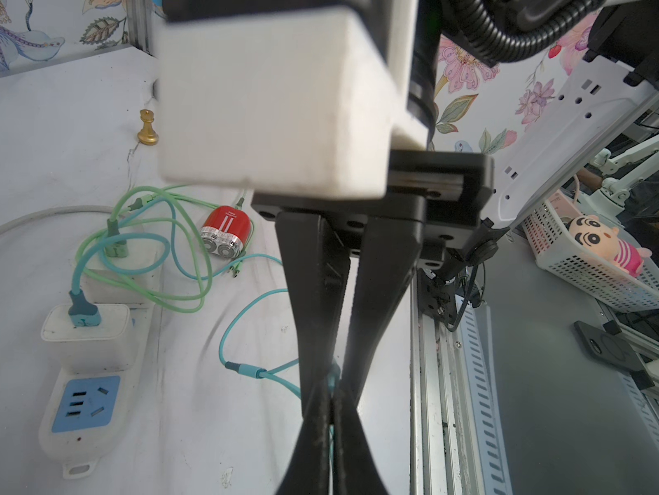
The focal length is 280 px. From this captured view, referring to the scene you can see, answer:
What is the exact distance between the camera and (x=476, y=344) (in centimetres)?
44.2

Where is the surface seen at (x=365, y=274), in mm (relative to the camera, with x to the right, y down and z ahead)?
(12, 9, 96)

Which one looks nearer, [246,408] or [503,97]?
[246,408]

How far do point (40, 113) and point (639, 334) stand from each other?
1164 millimetres

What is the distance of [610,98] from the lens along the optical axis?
0.268 m

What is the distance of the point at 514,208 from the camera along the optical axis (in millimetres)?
355

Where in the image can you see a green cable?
[115, 248]

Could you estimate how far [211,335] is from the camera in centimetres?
30.5

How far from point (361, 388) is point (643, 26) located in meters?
0.385

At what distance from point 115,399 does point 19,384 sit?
8.2 cm

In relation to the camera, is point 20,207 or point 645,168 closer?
point 20,207

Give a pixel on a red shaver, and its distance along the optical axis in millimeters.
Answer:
[224, 229], 356 millimeters

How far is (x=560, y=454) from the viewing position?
1.235ft

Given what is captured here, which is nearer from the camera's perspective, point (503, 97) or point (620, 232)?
point (503, 97)

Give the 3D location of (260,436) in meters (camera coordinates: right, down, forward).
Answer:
(-0.065, 0.166, 0.267)

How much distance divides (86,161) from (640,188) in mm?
1689

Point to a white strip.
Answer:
(83, 445)

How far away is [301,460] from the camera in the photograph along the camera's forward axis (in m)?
0.064

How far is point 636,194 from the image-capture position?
3.507 feet

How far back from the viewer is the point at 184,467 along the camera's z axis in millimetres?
235
